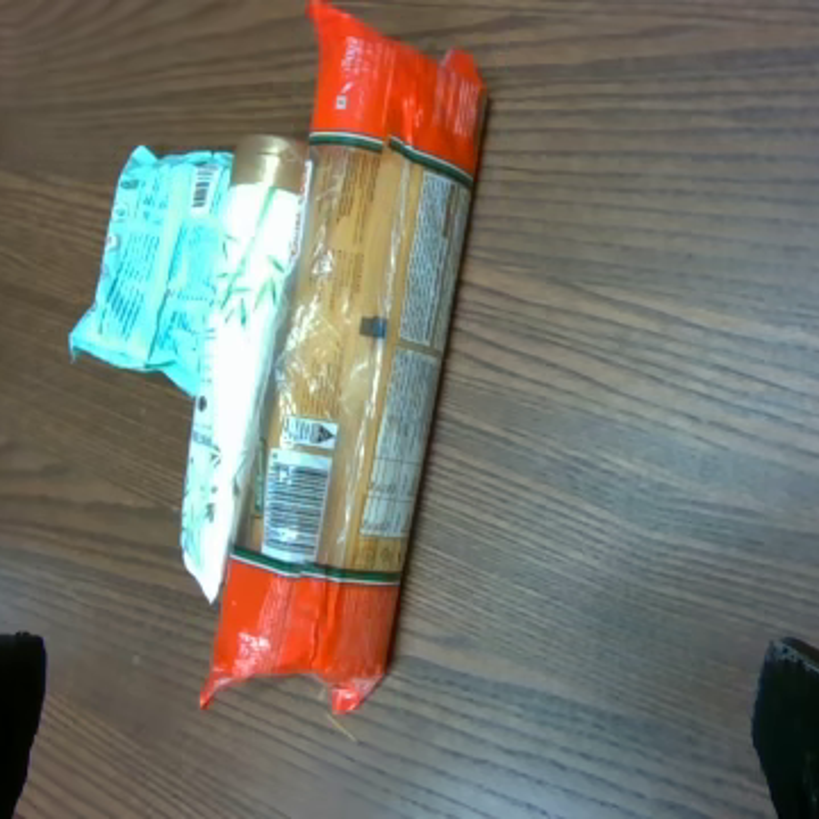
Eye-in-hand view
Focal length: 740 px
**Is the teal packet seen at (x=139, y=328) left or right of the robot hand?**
Left

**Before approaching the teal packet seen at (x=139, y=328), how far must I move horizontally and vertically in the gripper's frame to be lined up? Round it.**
Left: 0.13 metres and down: 0.05 metres

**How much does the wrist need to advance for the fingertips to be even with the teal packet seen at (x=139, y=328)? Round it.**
0.29 metres

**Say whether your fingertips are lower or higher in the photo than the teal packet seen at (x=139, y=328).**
Lower

